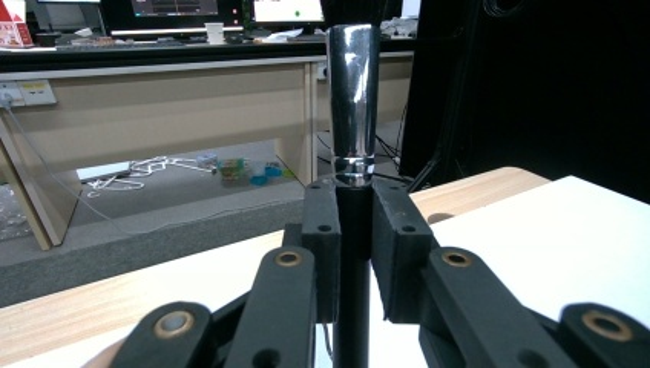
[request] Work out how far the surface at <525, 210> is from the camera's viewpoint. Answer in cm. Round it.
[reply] About 43 cm from the camera.
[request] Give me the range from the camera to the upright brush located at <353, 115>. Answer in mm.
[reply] Roughly 95 mm from the viewpoint.
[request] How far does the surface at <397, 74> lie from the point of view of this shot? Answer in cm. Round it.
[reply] About 171 cm.
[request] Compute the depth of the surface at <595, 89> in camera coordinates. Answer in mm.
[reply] Estimated at 861 mm.
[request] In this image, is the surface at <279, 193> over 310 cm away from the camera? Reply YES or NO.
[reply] NO
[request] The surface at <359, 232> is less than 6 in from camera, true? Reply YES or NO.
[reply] YES
